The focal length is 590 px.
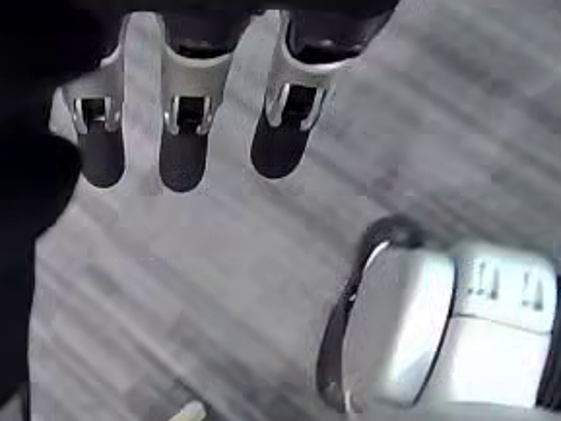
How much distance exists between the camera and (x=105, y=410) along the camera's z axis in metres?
0.663

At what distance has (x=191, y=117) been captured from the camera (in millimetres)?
175

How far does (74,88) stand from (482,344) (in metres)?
0.209

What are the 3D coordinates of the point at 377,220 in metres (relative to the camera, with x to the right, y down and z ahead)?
(0.092, 0.011, 0.613)

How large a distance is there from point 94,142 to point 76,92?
20 mm

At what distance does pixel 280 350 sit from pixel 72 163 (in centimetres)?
58.7

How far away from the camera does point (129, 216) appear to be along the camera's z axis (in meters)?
0.660

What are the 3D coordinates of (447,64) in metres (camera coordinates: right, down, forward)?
(0.151, -0.135, 0.606)

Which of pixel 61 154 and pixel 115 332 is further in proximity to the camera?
pixel 115 332

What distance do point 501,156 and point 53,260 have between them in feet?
1.614

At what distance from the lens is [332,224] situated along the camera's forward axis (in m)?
0.620

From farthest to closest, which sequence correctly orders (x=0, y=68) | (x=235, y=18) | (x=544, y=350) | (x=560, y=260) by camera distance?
(x=560, y=260) → (x=544, y=350) → (x=235, y=18) → (x=0, y=68)

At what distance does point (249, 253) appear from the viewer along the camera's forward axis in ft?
2.081

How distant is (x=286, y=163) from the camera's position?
19.7 centimetres

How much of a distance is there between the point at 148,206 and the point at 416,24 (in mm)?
326

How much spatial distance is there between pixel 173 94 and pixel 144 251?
0.513 m

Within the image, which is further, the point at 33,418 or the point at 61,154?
the point at 33,418

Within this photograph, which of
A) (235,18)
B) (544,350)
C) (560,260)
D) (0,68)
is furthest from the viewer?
(560,260)

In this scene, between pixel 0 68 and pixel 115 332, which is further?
pixel 115 332

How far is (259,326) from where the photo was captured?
0.631 meters

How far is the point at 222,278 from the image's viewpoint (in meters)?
0.639

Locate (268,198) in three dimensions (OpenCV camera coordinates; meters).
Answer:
(-0.014, -0.012, 0.631)

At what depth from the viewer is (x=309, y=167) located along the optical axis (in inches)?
24.61
